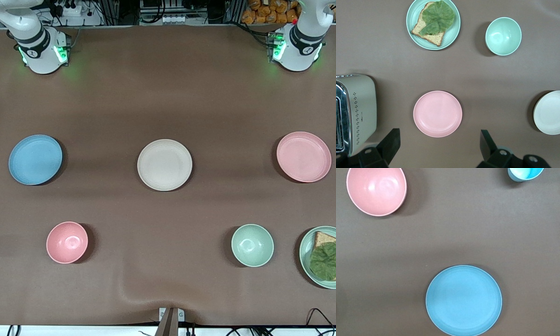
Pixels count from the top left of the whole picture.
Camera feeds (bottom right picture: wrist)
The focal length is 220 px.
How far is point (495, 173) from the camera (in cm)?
53.0
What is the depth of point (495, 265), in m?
0.575
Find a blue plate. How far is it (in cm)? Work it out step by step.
Pixel: (463, 301)
Endpoints: (425, 301), (502, 301)
Span in pixels = 502 - 425 = 77 px
Physical span ≈ 20.4 cm
Distance from the camera = focal length · physical span / span in pixels = 220 · 20.4 / 77 = 58.3 cm
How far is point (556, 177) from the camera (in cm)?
52.8
